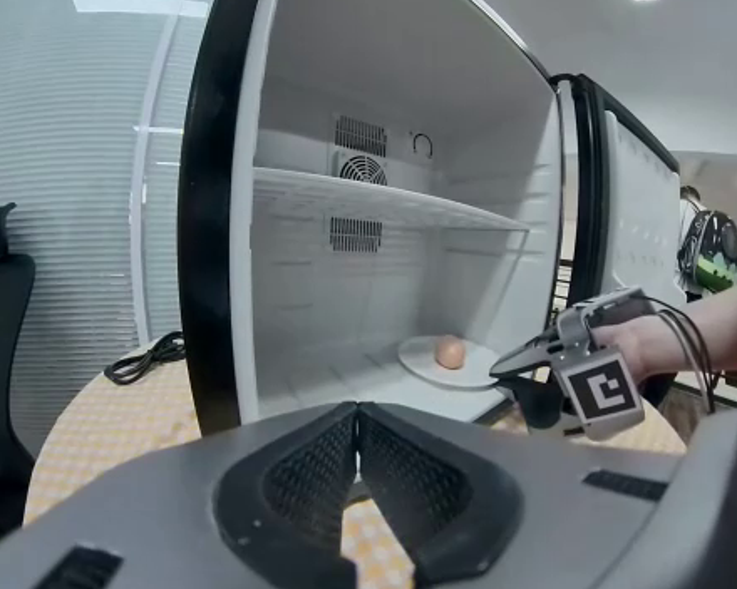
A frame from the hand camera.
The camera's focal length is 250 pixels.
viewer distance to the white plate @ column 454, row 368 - 0.330 meters
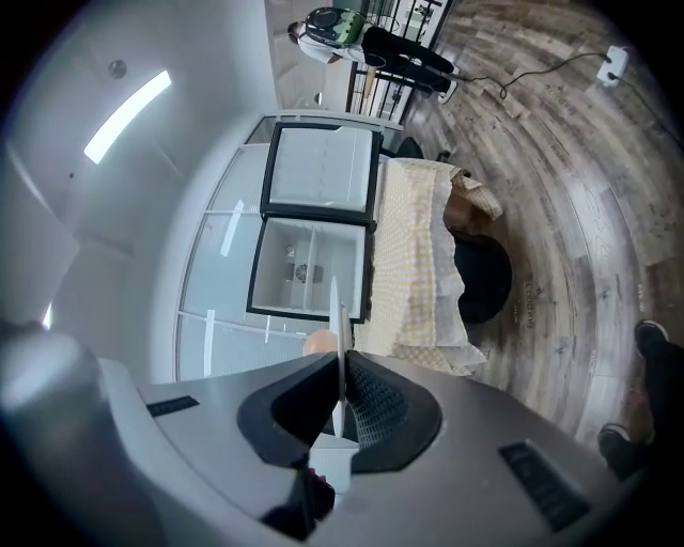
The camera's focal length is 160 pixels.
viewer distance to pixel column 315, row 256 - 0.837 meters
